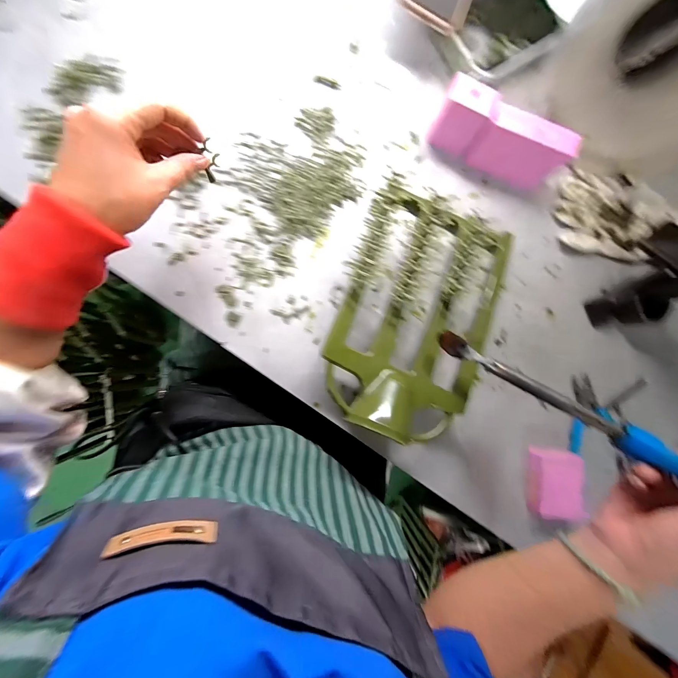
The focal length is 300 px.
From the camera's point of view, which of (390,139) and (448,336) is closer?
(448,336)

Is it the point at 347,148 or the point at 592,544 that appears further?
the point at 347,148

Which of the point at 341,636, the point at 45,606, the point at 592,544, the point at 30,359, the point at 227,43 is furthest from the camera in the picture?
the point at 227,43

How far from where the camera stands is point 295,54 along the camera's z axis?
1.323 feet

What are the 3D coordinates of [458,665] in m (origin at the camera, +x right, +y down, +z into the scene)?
(0.112, 0.309, 0.285)

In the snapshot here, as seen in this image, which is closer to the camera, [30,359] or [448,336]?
[30,359]

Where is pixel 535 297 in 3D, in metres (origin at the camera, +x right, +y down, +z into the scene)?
(0.270, -0.057, 0.415)

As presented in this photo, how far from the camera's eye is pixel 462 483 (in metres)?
0.380

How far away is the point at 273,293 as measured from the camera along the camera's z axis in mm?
368

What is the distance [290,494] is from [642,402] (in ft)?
1.640

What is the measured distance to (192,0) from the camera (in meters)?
0.388

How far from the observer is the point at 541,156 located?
0.366 m

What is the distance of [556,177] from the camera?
423mm

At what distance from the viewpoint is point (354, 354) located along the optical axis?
0.331 metres

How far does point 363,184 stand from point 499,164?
0.606 ft

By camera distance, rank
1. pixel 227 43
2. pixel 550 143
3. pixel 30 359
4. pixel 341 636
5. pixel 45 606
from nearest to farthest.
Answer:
1. pixel 45 606
2. pixel 341 636
3. pixel 30 359
4. pixel 550 143
5. pixel 227 43

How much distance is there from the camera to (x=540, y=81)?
408mm

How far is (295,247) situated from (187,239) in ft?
0.428

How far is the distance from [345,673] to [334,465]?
18.8 centimetres

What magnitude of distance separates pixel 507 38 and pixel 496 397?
49.9cm

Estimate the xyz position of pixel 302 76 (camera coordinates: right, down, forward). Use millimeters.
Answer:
(-50, -353, 402)

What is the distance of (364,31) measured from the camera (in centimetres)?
41.0

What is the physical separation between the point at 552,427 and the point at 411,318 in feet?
0.737
